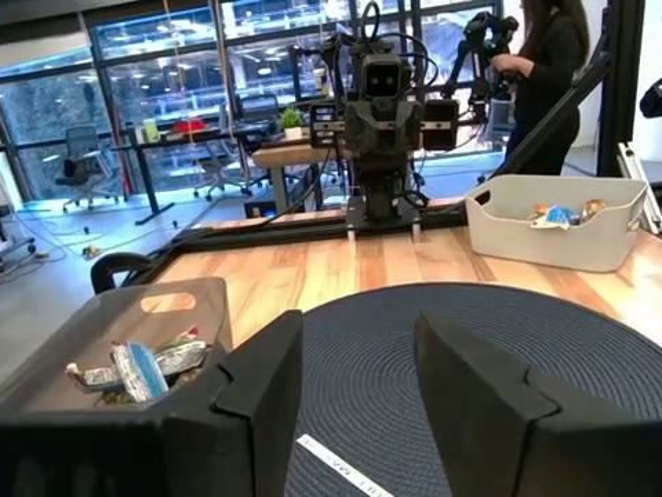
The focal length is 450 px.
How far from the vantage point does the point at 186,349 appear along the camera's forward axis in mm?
396

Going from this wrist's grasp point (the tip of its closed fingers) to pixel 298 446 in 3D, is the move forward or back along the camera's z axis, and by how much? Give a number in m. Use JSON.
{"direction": "forward", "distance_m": 0.215}

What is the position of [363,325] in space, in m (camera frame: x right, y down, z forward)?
(0.034, 0.082, 0.481)

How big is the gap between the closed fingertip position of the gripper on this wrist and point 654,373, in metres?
0.357

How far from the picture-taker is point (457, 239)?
2.265ft

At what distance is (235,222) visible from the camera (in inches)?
35.27

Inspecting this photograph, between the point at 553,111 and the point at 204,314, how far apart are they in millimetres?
591

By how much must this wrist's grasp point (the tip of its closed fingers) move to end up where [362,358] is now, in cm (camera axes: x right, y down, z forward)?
(2.2, 8.3, 31.2)

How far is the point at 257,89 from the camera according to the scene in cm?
414.8

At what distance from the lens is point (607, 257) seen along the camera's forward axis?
1.706 feet

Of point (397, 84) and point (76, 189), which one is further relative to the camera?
point (76, 189)

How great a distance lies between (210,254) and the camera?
76.5cm

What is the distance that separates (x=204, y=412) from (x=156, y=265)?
0.700m

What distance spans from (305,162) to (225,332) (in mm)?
1636

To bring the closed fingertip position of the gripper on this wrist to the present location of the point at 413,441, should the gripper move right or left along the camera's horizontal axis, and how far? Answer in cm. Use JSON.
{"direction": "right", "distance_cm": 5.1}

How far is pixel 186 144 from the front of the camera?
13.903 feet

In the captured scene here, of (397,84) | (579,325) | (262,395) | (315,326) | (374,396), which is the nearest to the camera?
(262,395)

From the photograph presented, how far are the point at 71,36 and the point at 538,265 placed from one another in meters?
5.052

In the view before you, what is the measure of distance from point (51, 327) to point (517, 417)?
9.483 ft

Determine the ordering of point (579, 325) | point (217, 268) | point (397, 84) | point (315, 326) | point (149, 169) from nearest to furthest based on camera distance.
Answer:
point (579, 325)
point (315, 326)
point (397, 84)
point (217, 268)
point (149, 169)

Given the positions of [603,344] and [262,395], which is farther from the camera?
[603,344]

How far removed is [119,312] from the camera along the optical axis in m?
0.438

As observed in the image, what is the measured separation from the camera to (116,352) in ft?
1.176

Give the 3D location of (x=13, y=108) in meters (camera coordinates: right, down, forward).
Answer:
(-3.209, -1.413, 4.399)

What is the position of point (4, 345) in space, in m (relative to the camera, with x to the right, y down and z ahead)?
(-1.739, 0.518, 2.310)

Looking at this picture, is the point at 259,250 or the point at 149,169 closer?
the point at 259,250
